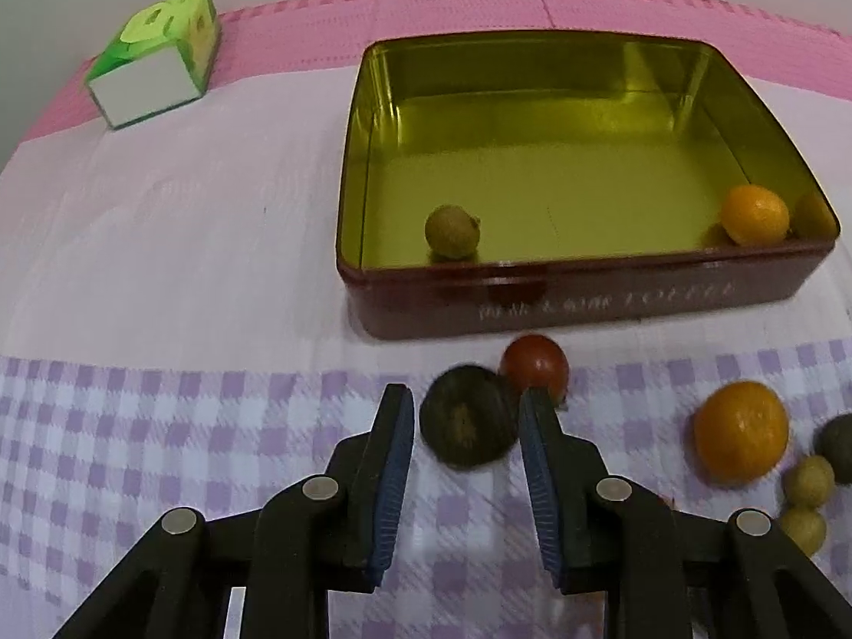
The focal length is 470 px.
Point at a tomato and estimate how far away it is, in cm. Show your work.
Pixel: (534, 363)
Endpoints: (503, 354), (569, 375)
Apparent size = √((569 − 503)² + (375 − 354)²) = 69 px
Real size ≈ 2.7 cm
Depth = focal length × real size / apparent size = 470 × 2.7 / 69 = 18.4 cm
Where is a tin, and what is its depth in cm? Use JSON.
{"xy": [583, 285], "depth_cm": 17.9}
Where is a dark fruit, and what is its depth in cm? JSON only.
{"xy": [466, 426], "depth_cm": 16.2}
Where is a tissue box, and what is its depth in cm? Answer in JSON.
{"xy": [154, 78], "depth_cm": 29.8}
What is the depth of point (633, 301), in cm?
19.3
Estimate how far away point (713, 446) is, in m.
0.15
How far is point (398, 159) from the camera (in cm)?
27.2
